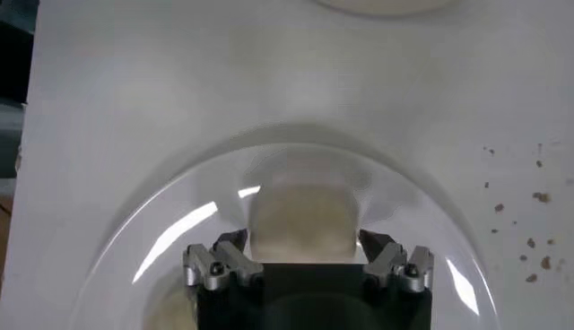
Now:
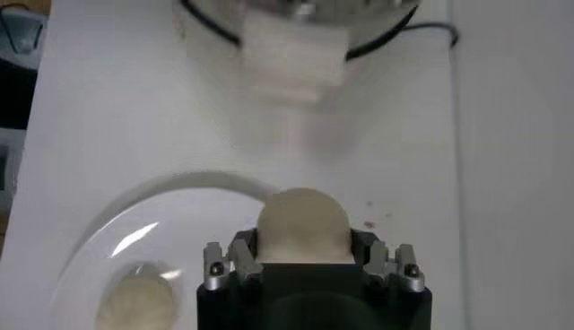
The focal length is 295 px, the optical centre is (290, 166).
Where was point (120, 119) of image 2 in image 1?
[155, 53]
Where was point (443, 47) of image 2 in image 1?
out of view
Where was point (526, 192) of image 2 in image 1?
out of view
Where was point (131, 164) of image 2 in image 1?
[174, 117]
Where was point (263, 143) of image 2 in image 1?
[365, 78]
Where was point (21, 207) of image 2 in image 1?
[30, 185]
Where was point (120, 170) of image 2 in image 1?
[159, 127]
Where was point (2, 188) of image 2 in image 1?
hidden
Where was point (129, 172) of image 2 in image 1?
[172, 129]
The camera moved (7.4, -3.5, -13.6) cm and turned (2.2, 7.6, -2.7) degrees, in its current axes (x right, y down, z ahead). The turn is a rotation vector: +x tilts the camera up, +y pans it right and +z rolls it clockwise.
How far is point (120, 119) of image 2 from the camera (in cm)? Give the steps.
Same point in image 1: (155, 53)
Lens distortion: small
Corrected for the turn = (155, 53) rotated by (-2.2, -7.6, 2.7) degrees = (113, 51)
Shift in y = 51 − 119 = -68 px
Pixels from centre = 51 − 166 = -115 px
Depth = (focal length × move down − pixels from centre × move ahead) ÷ shift = (295 × (-3.5) − (-115) × (-13.6)) ÷ (-68) = (-1032.5 − 1564) ÷ (-68) = -2596.5 ÷ (-68) = 38.2 cm
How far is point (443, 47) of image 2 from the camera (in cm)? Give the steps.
Same point in image 1: out of view, so can't triangulate
Depth by eye ≈ 49.1 cm
